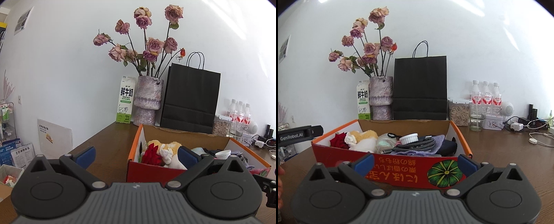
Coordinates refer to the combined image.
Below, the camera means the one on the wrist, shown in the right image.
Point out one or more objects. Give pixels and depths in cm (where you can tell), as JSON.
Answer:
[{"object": "dark navy pouch", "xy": [448, 146], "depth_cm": 26.2}, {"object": "coiled grey braided cable", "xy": [416, 146]}, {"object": "black paper bag", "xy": [420, 88], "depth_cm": 56.9}, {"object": "small white ribbed cup", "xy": [409, 138], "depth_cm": 26.4}]

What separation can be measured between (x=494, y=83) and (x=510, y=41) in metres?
0.331

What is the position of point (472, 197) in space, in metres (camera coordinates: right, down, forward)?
(0.026, 0.034, 0.049)

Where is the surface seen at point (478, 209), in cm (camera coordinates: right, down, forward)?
(2.6, 3.6, 4.0)

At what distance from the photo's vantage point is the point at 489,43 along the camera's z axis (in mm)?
530

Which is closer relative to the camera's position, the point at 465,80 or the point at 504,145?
the point at 504,145

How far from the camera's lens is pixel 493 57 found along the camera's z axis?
550mm

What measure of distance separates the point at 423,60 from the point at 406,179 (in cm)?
52.1

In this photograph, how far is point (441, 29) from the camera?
559 millimetres

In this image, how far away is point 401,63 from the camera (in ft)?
1.848

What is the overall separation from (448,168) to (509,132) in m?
0.468

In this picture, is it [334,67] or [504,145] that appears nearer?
[504,145]

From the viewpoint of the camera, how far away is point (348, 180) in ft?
0.216

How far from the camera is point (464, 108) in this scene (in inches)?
21.80

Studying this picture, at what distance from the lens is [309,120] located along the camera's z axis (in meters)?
0.894

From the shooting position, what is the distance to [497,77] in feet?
1.885

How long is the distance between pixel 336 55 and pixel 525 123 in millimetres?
1100

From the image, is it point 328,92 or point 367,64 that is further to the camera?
point 328,92
